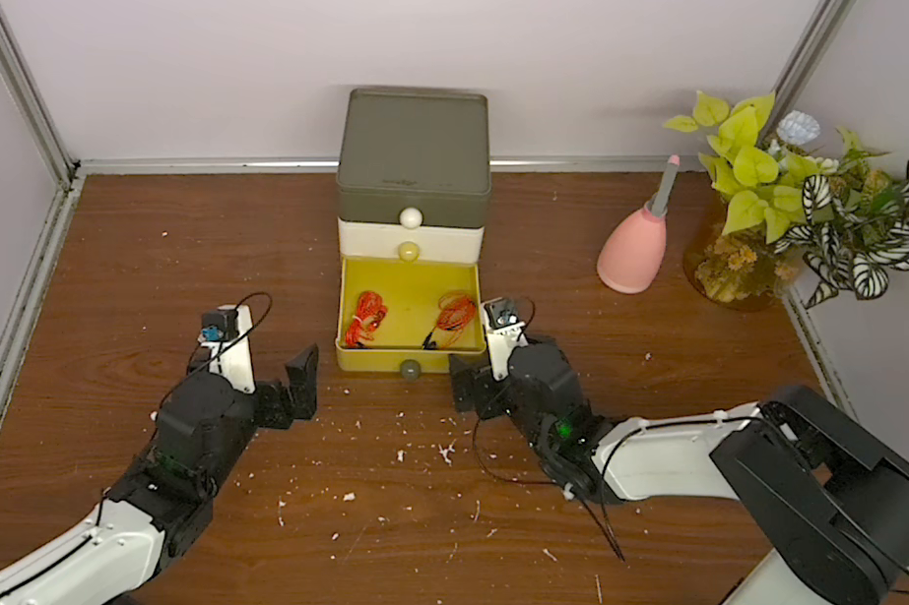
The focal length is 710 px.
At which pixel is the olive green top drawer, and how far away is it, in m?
(411, 204), 0.936 m
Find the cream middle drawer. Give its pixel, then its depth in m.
(355, 238), 0.990 m
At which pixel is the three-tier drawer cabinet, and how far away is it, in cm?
(414, 164), 94.6 cm
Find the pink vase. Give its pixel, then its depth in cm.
(632, 256), 102.4 cm
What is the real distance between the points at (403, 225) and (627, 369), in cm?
37.9
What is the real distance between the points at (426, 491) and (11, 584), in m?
0.513
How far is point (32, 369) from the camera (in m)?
1.006
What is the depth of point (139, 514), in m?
0.614
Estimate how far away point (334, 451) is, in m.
0.920
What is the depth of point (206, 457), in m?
0.665
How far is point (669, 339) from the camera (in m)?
1.021
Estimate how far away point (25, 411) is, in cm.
96.8
